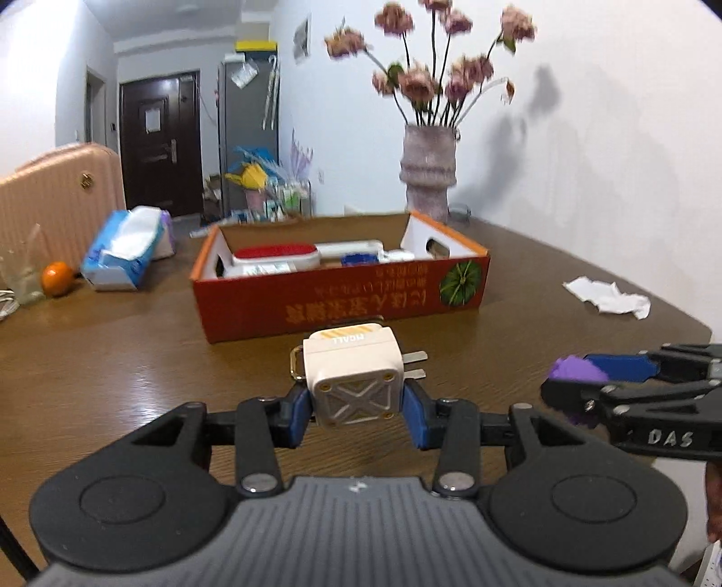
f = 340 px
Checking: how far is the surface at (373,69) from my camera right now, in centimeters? Around 123.7 centimeters.
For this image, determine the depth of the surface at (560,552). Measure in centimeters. About 3.5 centimeters.
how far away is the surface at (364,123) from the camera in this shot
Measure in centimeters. Looks like 142.0 centimeters.
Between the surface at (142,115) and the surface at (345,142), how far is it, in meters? About 3.770 meters.
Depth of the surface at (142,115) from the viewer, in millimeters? Approximately 3373 millimeters.
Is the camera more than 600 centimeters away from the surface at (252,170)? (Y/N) N
